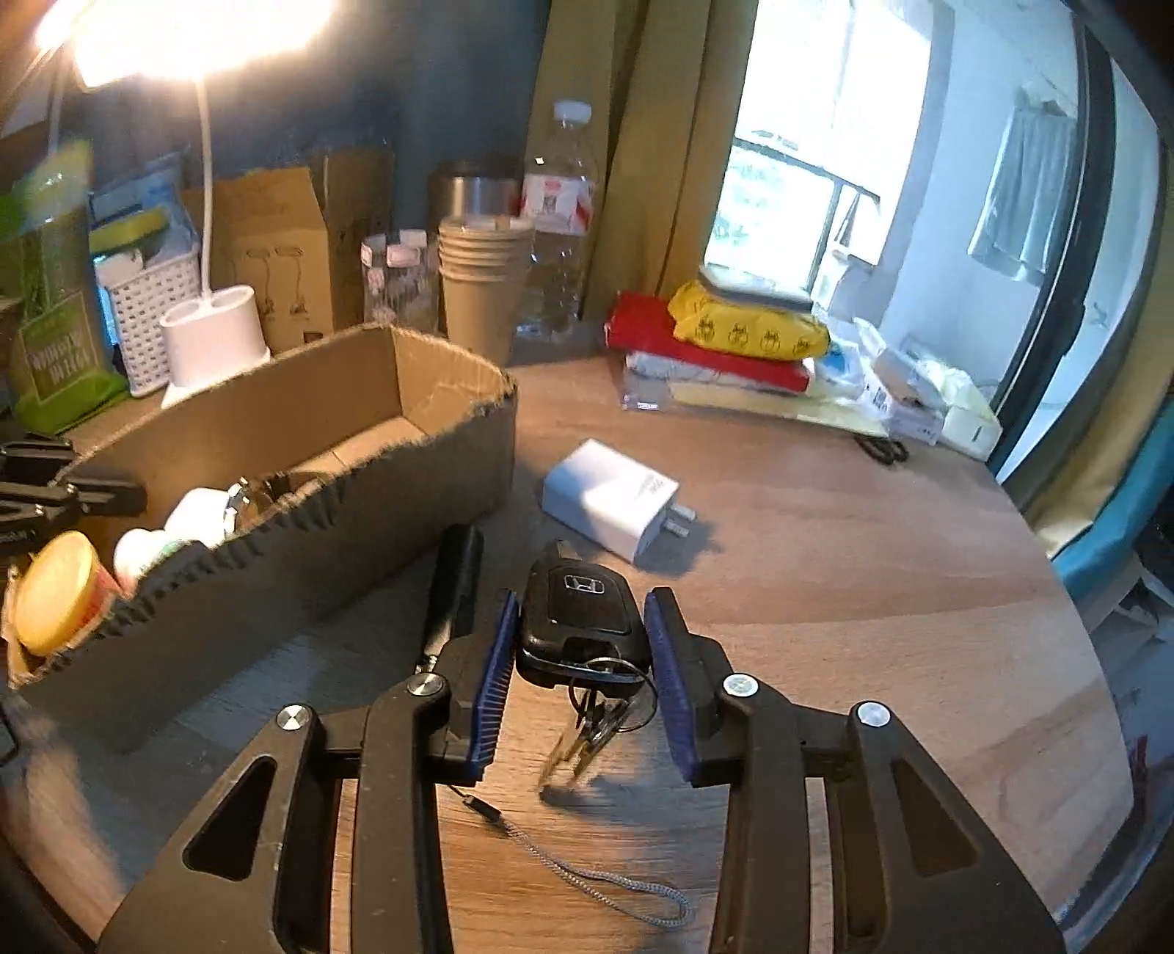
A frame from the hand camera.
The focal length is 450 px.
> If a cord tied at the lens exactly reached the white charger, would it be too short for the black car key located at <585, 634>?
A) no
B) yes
A
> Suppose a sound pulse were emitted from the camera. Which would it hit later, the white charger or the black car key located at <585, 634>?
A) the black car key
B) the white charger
B
